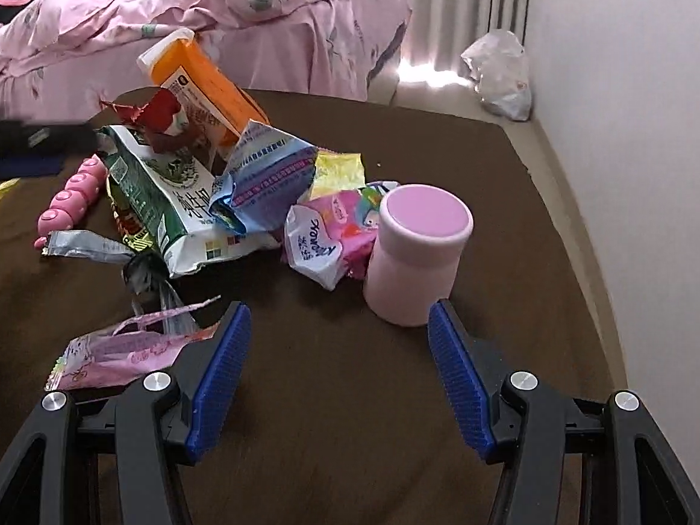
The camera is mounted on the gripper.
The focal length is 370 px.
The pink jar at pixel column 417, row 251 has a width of 1.8 inches.
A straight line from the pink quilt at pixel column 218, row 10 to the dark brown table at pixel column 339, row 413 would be 22.6 inches long.
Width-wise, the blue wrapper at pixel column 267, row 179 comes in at 1.9 inches.
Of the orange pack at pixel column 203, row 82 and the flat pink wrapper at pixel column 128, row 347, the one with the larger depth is the orange pack.
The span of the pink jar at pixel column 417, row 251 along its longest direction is 3.2 inches.
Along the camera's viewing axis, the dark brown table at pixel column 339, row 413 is 6.4 inches out.
